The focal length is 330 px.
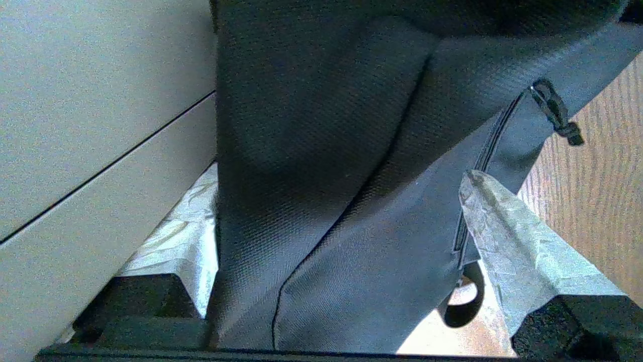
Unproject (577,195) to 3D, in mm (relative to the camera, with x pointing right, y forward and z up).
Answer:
(265, 336, -10)

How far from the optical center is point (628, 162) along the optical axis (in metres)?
0.311

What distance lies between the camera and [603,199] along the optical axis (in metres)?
0.334

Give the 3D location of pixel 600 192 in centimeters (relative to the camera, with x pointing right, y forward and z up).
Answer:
(28.4, 33.1, -0.7)

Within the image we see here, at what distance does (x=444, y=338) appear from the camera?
46.0cm

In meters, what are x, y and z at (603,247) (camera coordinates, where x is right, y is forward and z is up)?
(0.316, 0.364, -0.069)

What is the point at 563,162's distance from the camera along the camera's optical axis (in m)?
0.319

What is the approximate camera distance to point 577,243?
36.5 cm

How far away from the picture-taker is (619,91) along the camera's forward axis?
0.281 m

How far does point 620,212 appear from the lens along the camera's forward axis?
1.112 ft

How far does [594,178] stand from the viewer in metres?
0.324

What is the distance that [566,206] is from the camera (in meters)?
0.344
